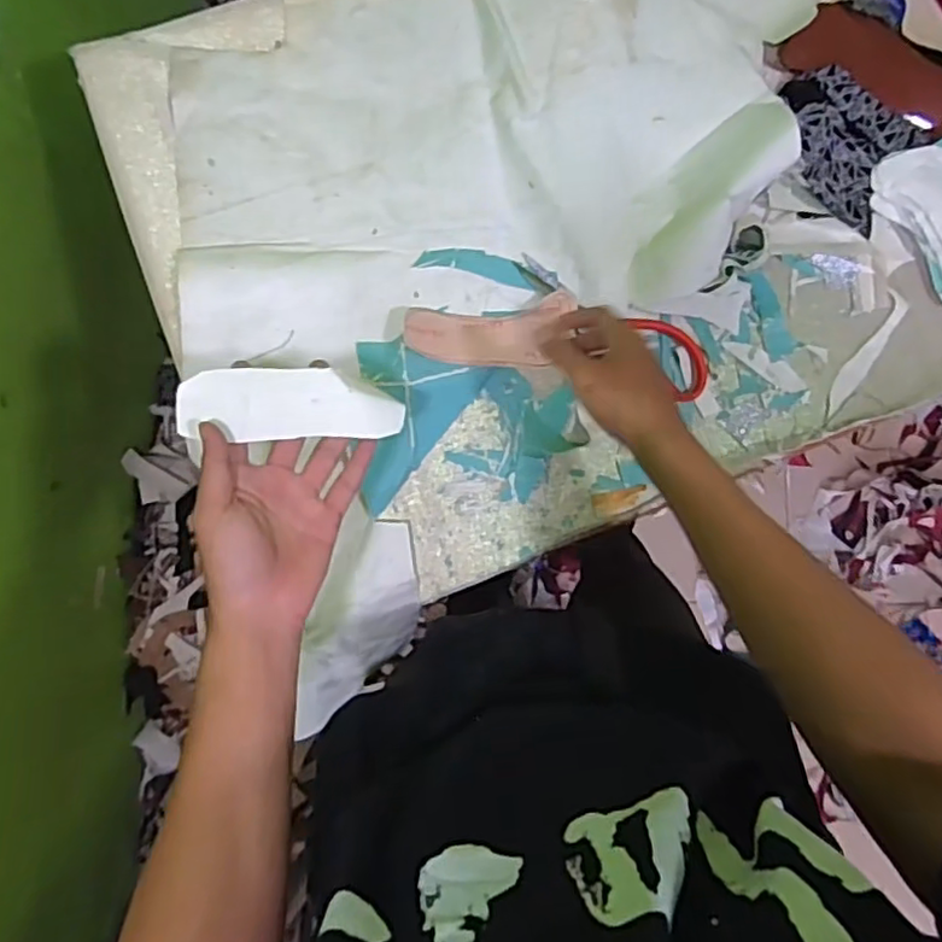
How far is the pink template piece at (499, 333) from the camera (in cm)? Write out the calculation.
Endpoints: (402, 327), (577, 307)
Physical size ≈ 16.5 cm
Apparent size = sqrt((577 - 402)^2 + (327 - 307)^2) = 176 px
Focal length ≈ 730 px
Depth = focal length * physical size / apparent size = 730 * 16.5 / 176 = 68.4 cm
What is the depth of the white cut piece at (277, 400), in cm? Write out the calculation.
Endpoints: (176, 404), (404, 406)
Physical size ≈ 15.7 cm
Apparent size = sqrt((404 - 176)^2 + (406 - 404)^2) = 228 px
Depth = focal length * physical size / apparent size = 730 * 15.7 / 228 = 50.3 cm
